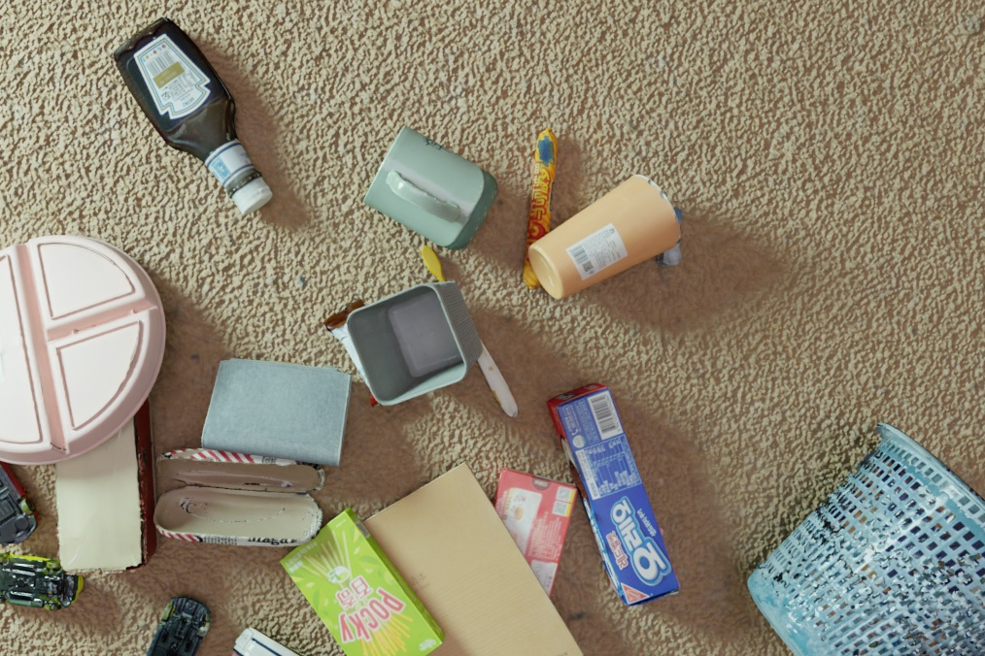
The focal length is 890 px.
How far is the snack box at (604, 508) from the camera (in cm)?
85.7
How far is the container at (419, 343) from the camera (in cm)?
81.9
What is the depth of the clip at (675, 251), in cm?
86.9
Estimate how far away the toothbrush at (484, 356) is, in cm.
87.6
